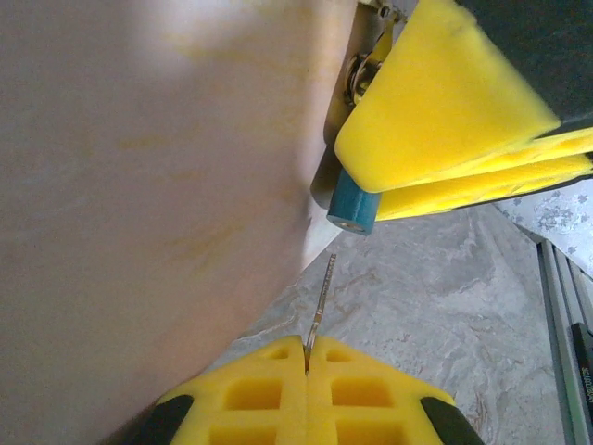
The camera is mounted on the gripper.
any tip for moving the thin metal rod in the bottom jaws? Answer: keep a firm grip, don't bump the tip
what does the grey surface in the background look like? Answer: grey marble-patterned, with veins
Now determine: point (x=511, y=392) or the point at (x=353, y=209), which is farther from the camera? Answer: point (x=511, y=392)
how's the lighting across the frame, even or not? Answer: uneven, with shadowed areas
